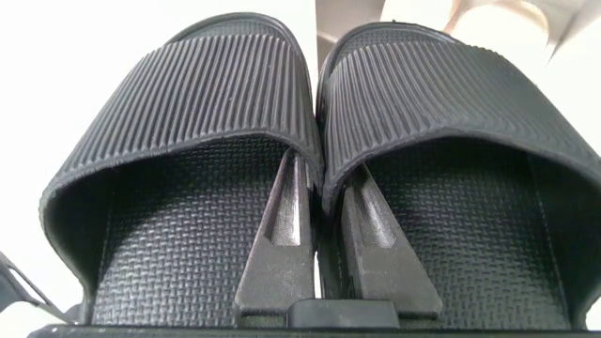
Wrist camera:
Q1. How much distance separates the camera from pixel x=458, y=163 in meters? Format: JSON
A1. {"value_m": 0.12}

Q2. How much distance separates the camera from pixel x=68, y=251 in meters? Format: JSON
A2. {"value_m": 0.09}

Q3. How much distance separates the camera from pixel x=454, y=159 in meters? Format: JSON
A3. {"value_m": 0.12}

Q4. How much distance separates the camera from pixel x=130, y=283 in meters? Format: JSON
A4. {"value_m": 0.10}

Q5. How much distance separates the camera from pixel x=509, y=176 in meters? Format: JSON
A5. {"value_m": 0.11}

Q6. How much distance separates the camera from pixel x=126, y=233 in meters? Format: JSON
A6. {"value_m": 0.11}

